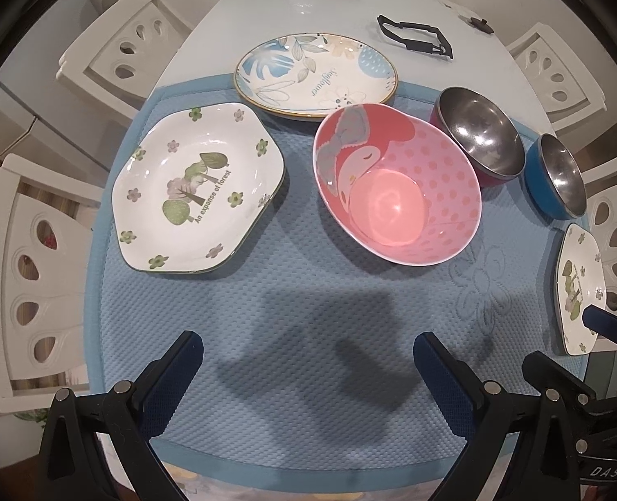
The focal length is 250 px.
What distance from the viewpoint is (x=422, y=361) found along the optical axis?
0.10 meters

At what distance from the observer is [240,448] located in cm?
18.0

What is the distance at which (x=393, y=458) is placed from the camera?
18.0 cm

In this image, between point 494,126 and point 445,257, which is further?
point 494,126

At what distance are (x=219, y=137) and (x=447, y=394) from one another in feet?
0.95

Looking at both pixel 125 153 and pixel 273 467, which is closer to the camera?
pixel 273 467

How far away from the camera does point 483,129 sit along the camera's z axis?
8.78 inches

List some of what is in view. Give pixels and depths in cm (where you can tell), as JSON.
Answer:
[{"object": "hexagonal tree plate", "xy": [198, 192], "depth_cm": 23.3}, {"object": "pink bowl", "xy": [399, 189], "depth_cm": 23.7}, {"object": "blue mat", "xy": [301, 315], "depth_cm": 21.3}, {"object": "oval leaf plate", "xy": [316, 76], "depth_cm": 27.9}, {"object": "red steel bowl", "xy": [478, 135], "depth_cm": 22.9}, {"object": "white desk", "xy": [309, 17]}]

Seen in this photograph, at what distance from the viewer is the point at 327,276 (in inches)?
8.72

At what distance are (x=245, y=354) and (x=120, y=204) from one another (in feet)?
0.70

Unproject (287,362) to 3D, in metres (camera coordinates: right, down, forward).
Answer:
(-0.018, 0.097, 0.202)

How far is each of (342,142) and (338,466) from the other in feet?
0.99

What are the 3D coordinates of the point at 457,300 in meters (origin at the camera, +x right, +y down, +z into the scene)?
(0.152, 0.050, 0.220)

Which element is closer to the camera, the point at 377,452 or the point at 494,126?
the point at 377,452

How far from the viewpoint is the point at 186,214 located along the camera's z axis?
227mm

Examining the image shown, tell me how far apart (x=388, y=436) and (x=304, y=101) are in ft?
1.23

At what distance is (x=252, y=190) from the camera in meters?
0.23

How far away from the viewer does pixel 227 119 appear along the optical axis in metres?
0.24
